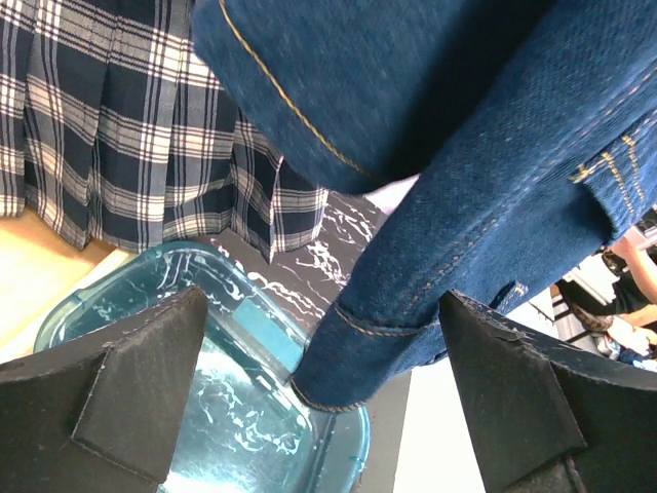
Prompt: What distance separates the plaid skirt from the camera?
Response: 0.380 m

Prompt: How far must I translate sideways so my jaws align with the denim seen at (x=457, y=238)?
Response: right by 0.038 m

Prompt: Left of the end effector or right of it, where's the plaid skirt?
Response: left

